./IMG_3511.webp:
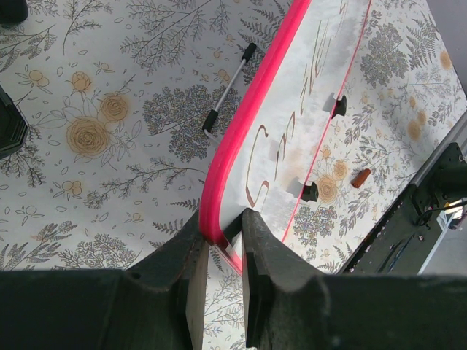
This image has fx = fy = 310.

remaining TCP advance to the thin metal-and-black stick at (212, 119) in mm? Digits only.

212

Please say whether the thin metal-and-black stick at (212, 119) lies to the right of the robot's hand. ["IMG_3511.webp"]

no

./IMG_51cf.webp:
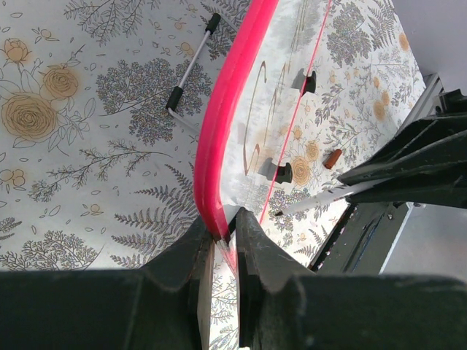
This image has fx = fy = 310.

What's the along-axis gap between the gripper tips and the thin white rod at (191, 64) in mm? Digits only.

244

